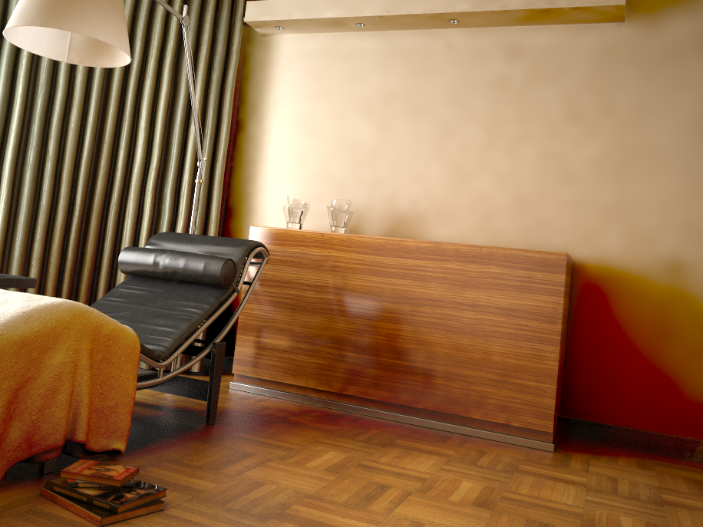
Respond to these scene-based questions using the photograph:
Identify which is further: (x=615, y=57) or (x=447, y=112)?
(x=447, y=112)

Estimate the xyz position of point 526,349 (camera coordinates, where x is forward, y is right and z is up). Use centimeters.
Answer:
(319, 81, -39)

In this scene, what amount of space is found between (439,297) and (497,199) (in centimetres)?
73

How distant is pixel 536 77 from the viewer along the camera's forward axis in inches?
144

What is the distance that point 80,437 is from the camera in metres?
2.09

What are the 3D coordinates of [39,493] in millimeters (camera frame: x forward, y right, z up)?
(1895, -855, -628)

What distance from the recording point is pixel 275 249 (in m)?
3.68

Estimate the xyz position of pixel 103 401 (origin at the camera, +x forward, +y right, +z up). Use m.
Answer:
(2.24, -0.81, -0.45)

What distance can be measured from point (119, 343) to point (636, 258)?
8.25 ft

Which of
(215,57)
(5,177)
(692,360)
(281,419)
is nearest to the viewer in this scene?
(281,419)

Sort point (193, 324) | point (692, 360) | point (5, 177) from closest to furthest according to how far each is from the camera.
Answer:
point (193, 324)
point (692, 360)
point (5, 177)

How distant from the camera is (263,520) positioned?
190cm

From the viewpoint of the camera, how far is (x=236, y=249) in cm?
310

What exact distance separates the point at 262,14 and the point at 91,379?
8.73ft

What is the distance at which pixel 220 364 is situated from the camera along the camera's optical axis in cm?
291

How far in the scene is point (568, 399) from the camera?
11.6 feet

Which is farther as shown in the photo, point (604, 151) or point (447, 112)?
point (447, 112)

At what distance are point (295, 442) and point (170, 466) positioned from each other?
62 centimetres

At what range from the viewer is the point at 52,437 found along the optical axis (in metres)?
2.02

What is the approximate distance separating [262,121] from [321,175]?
1.83 feet

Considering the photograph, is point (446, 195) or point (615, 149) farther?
point (446, 195)

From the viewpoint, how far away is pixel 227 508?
6.43 ft

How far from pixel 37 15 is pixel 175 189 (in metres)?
1.78
